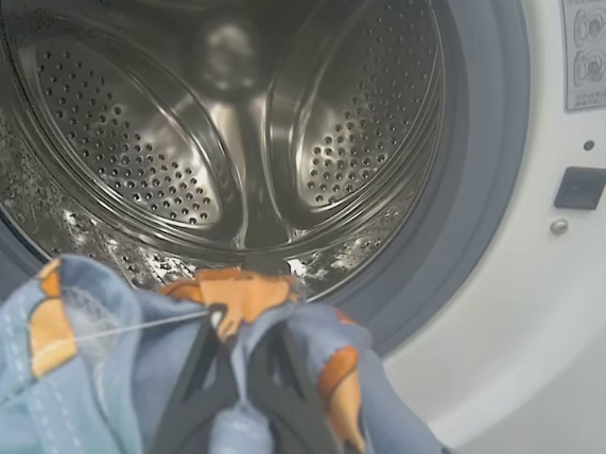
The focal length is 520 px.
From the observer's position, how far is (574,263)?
28.4 centimetres

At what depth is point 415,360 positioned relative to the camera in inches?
12.38

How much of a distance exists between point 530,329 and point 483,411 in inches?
2.30

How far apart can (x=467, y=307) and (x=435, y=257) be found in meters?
0.040

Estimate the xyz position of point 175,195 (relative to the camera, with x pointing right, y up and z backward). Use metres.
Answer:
(-0.146, 0.035, -0.586)

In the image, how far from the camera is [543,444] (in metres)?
0.331

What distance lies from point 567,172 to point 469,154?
0.051 meters

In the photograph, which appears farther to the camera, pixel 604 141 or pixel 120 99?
pixel 120 99

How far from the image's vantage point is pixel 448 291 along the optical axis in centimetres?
28.9

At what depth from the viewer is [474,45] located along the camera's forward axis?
228 mm

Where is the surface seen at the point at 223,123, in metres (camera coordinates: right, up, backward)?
(-0.085, 0.109, -0.549)

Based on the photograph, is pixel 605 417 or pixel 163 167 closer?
pixel 605 417

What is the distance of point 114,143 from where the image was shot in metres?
0.560

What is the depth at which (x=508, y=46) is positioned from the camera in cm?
23.0

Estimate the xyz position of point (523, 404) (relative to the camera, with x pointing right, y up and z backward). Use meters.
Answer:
(0.127, -0.103, -0.311)

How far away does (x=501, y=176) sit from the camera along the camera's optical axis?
25.8 centimetres

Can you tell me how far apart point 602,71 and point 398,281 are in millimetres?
139

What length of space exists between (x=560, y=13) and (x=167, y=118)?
0.416 m

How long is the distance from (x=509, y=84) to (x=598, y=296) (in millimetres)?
127

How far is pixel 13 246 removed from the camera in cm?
31.7
